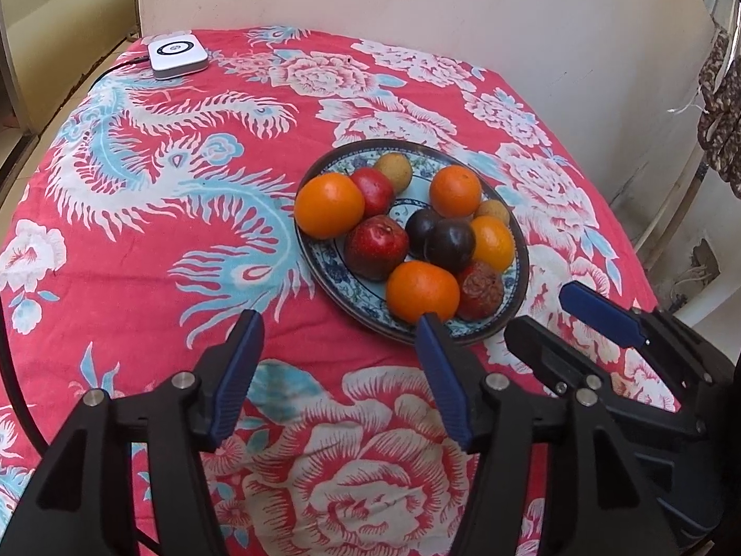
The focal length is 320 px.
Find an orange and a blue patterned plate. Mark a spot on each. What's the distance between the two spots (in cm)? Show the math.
Orange: at (419, 289), depth ≈ 13.3 cm
Blue patterned plate: at (358, 296), depth ≈ 15.5 cm
Difference in the image plane ≈ 2.6 cm
Depth difference = 15.5 − 13.3 = 2.2 cm
Total distance = √(difference in the image plane² + depth difference²) = √(2.6² + 2.2²) = 3.4 cm
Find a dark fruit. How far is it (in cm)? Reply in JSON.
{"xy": [451, 241], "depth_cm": 14.5}
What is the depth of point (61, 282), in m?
0.13
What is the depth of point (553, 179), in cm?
27.7
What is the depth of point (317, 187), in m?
0.15
